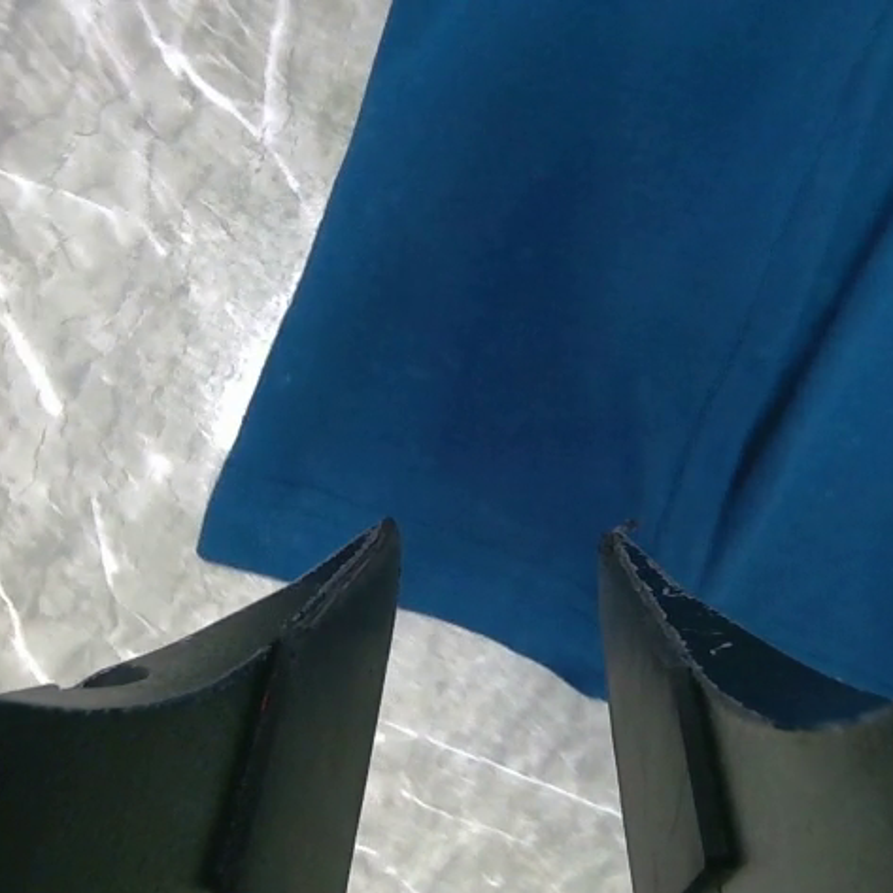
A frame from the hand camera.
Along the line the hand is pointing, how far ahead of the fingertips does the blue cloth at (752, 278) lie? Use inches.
It's 2.3 in.
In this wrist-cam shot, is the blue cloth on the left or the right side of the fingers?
The blue cloth? right.
